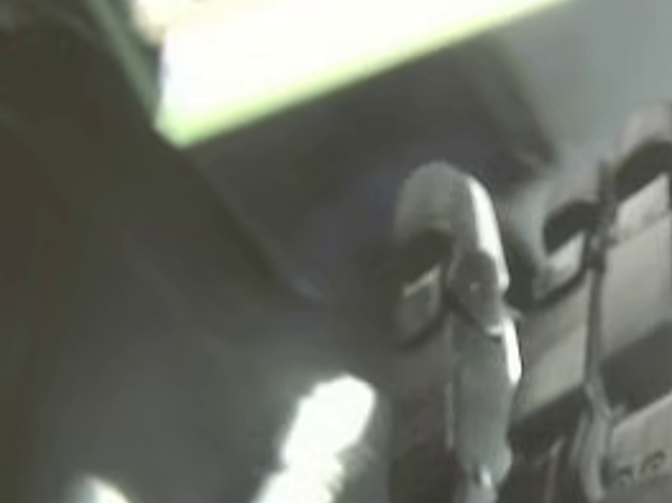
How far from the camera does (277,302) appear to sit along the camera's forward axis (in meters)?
0.62

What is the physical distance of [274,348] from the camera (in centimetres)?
65.6

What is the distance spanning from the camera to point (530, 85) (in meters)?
0.53

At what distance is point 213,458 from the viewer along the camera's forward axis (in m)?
0.70

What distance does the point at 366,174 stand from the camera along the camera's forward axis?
0.56 m

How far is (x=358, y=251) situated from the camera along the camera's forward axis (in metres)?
0.58

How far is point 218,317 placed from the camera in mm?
653

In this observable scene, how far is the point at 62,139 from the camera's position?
2.047ft

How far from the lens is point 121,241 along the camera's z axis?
2.149 ft
